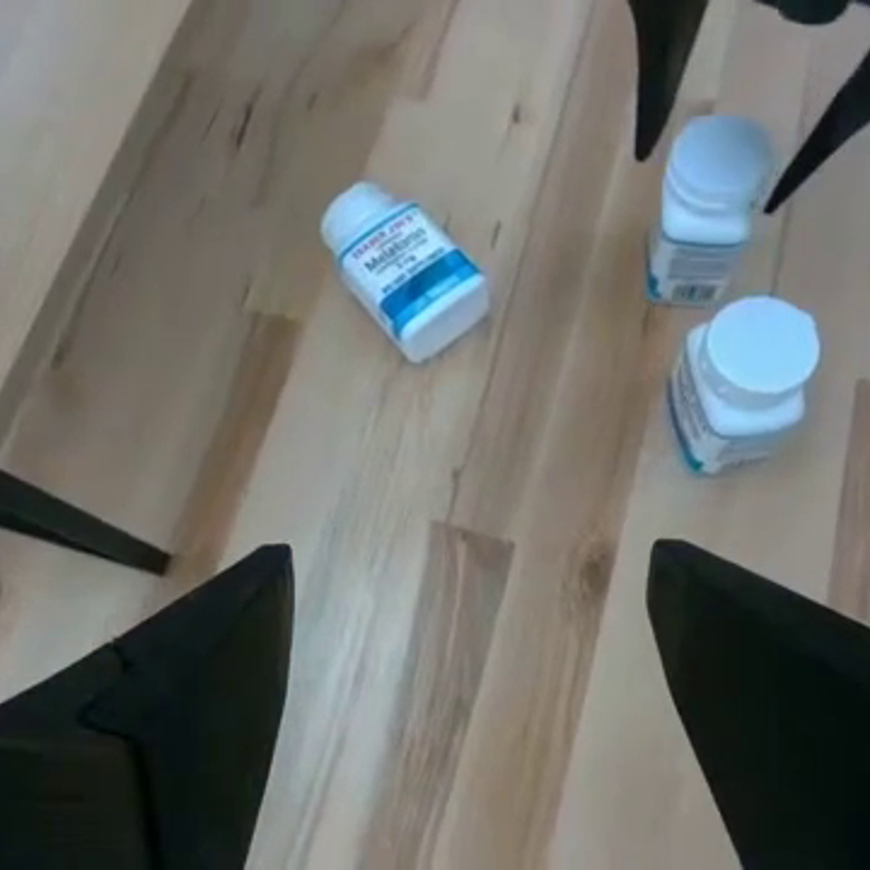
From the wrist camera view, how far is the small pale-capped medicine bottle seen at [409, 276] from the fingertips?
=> 27.1 centimeters
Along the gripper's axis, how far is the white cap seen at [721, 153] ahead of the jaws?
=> 24.4 centimeters
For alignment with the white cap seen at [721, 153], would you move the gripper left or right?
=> Right
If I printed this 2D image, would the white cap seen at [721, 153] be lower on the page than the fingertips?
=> No
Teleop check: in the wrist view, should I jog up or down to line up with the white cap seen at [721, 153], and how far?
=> 5.8 centimeters up
